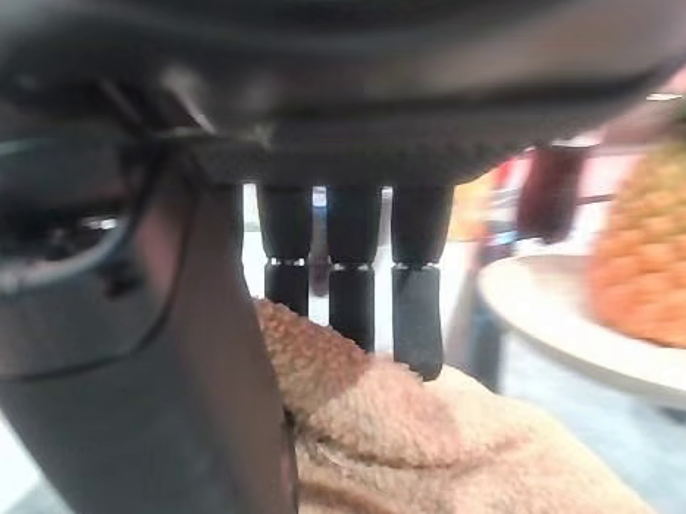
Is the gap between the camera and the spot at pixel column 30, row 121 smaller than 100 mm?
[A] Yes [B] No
A
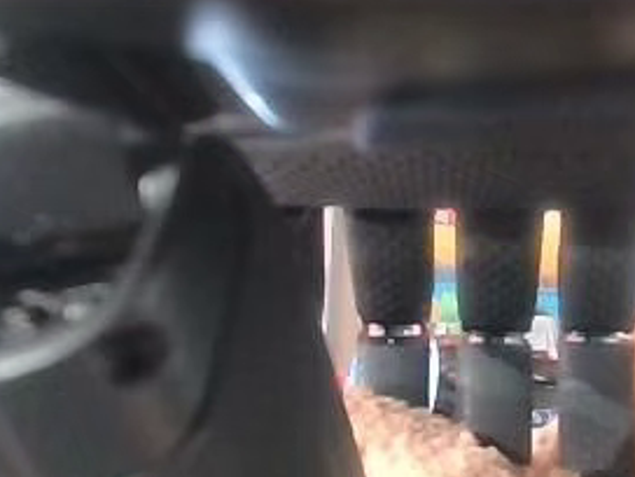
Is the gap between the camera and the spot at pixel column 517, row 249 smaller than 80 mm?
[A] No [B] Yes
A
